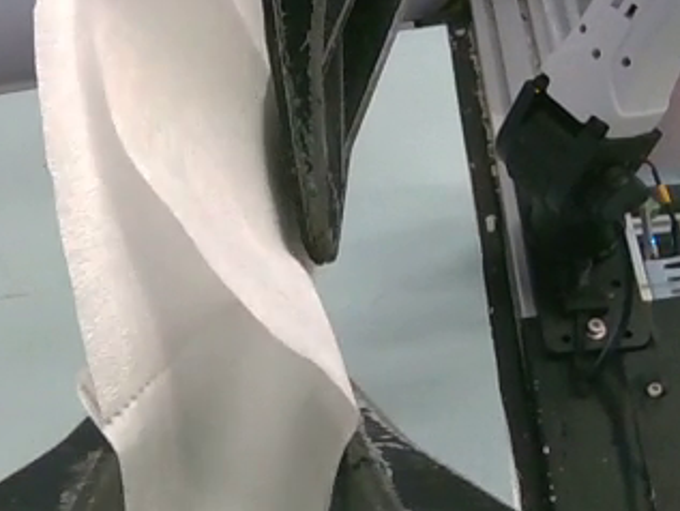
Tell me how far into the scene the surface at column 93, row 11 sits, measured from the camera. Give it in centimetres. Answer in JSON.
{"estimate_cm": 11.5}
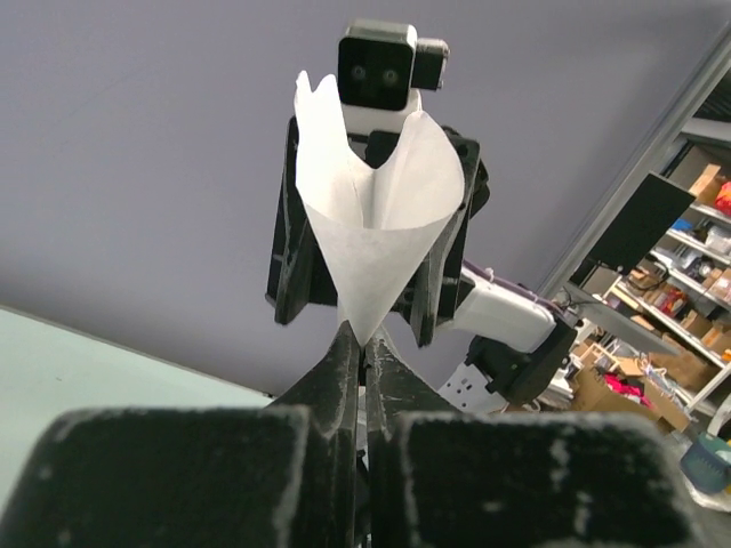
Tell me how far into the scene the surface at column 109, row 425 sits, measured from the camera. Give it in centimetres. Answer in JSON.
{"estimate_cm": 3.4}
